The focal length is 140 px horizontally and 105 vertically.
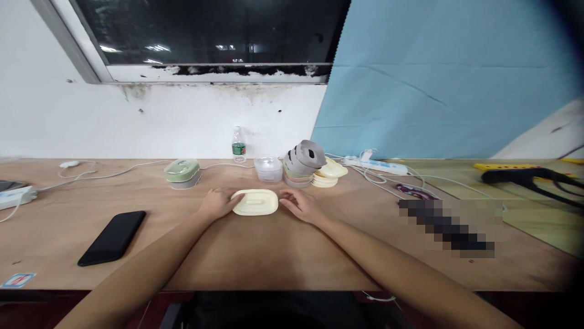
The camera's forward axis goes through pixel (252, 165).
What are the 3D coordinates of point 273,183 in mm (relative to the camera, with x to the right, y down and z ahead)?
(83, 95, 563)

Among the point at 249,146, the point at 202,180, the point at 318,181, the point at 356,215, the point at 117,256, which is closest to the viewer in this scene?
the point at 117,256

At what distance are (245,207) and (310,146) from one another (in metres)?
0.334

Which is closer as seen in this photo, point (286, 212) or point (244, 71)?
point (286, 212)

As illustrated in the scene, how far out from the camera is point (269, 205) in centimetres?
40.9

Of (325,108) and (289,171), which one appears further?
(325,108)

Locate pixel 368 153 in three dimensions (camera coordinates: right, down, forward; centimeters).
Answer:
(53.5, -7.2, 66.6)

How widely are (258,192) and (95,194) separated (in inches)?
23.89

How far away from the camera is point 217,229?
364 mm

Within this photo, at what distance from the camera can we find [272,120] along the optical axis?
2.040 feet

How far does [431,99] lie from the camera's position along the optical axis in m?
0.550

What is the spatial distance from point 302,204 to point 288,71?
0.605 metres

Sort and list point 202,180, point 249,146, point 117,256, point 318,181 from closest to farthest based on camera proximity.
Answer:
1. point 117,256
2. point 318,181
3. point 202,180
4. point 249,146

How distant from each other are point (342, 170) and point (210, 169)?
0.523 meters

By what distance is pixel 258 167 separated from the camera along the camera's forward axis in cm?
55.6

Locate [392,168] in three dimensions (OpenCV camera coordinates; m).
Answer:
(0.616, 0.021, 0.636)

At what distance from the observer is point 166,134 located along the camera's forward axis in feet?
2.170

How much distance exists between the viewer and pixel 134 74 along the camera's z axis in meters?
0.538

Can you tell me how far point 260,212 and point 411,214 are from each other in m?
0.447

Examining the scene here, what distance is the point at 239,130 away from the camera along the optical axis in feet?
2.018

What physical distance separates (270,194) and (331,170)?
260 millimetres

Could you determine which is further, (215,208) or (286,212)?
(286,212)

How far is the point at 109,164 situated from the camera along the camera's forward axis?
0.716m
